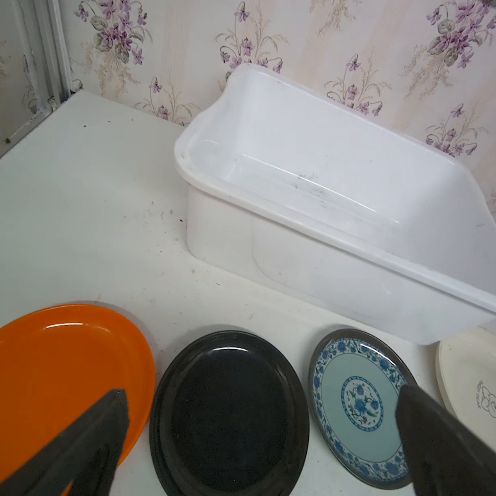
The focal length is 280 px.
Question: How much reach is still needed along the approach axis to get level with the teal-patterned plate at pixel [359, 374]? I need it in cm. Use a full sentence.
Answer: Along the tool axis, the teal-patterned plate at pixel [359, 374] sits beyond the tool tip by 17.4 centimetres.

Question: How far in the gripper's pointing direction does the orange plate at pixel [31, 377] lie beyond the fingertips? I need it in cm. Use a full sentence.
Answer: The fingertips would draw level with the orange plate at pixel [31, 377] after a forward move of 9.5 centimetres.

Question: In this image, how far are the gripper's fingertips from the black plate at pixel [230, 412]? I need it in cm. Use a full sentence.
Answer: From the end effector fingertips to the black plate at pixel [230, 412] it is 20.1 centimetres.

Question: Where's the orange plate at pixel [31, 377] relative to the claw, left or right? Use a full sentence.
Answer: Relative to the end effector, the orange plate at pixel [31, 377] falls on the left.

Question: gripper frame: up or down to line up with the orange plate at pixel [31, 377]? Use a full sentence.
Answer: In gripper coordinates, pointing straight at the orange plate at pixel [31, 377] requires the gripper to move down.

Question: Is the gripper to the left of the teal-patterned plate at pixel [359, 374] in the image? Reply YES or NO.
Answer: YES.

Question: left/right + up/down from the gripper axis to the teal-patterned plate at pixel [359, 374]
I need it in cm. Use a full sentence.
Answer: The in-plane displacement from the gripper axis to the teal-patterned plate at pixel [359, 374] amounts to 11.5 centimetres to the right and 19.8 centimetres down.

